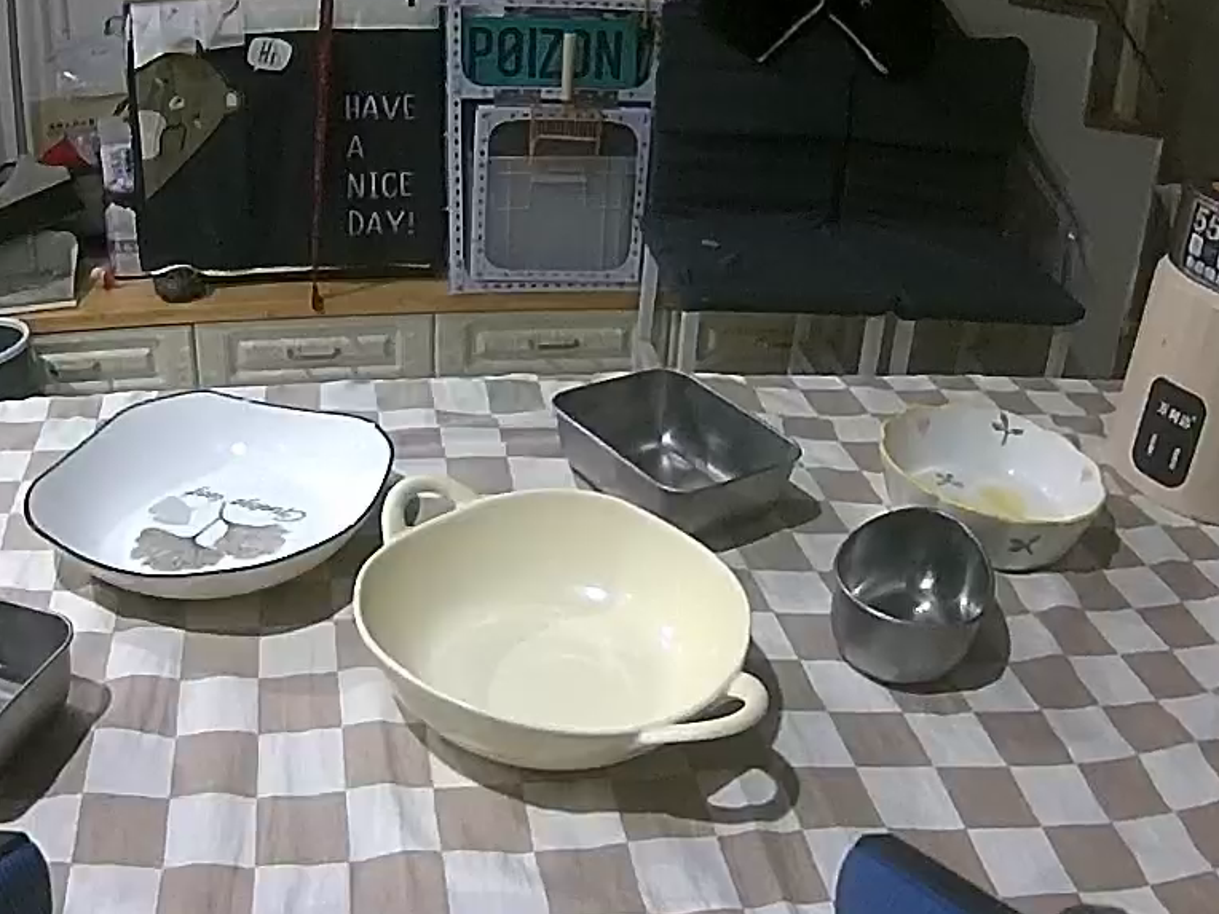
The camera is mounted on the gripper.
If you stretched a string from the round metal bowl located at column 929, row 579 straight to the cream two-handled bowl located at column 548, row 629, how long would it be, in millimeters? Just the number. 207
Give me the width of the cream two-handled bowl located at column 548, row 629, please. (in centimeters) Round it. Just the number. 17
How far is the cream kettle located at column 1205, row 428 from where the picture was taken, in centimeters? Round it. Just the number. 66
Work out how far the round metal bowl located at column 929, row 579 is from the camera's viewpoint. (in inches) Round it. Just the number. 23
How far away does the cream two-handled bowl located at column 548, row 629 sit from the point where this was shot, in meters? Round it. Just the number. 0.59
